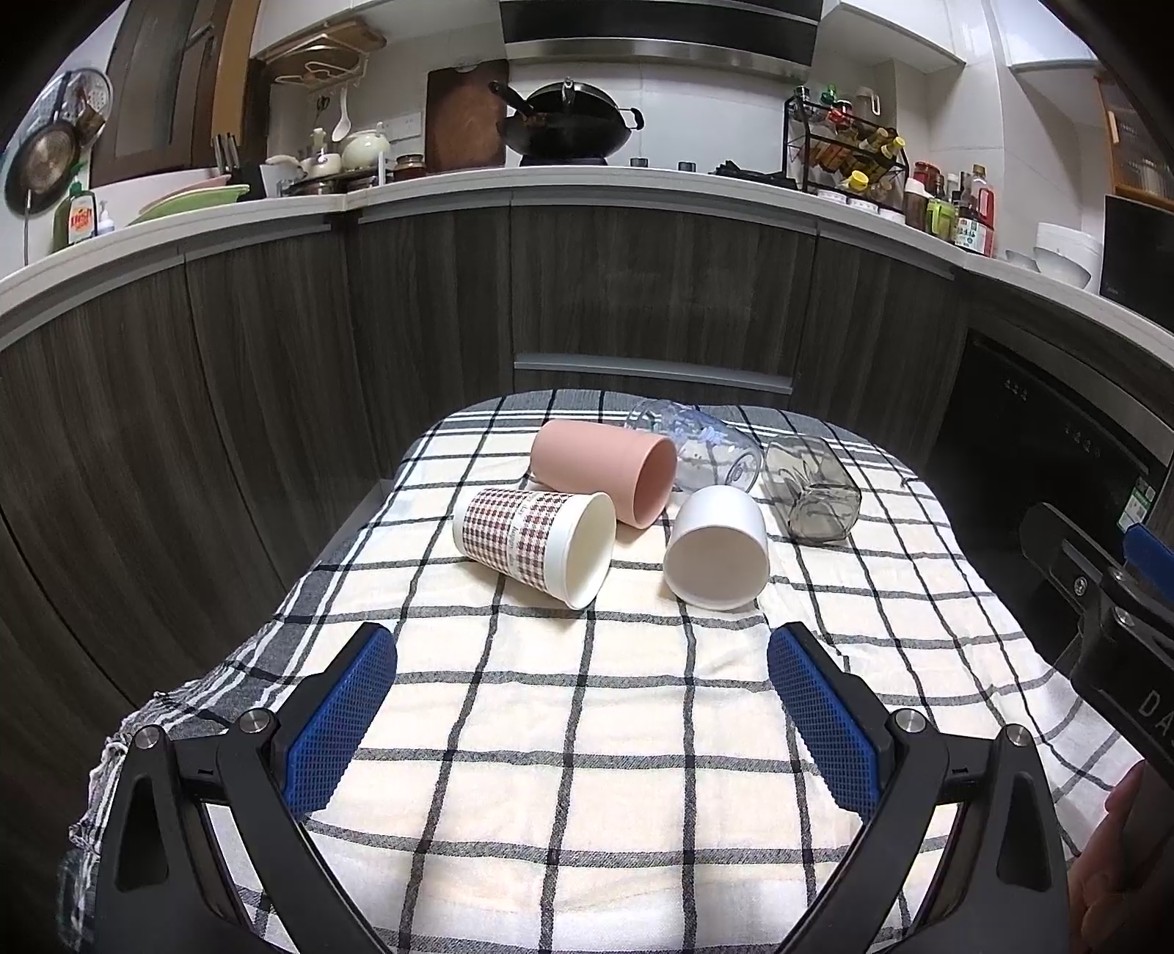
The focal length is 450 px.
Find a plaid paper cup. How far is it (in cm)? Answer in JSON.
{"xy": [532, 544], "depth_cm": 25.4}
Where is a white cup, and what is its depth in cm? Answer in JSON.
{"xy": [717, 547], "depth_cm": 25.9}
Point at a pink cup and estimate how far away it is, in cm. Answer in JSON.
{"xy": [605, 470], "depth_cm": 32.5}
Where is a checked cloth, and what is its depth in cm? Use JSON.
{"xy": [587, 734], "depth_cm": 20.6}
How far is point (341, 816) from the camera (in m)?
0.152
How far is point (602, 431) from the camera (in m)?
0.343
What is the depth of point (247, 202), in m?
0.437
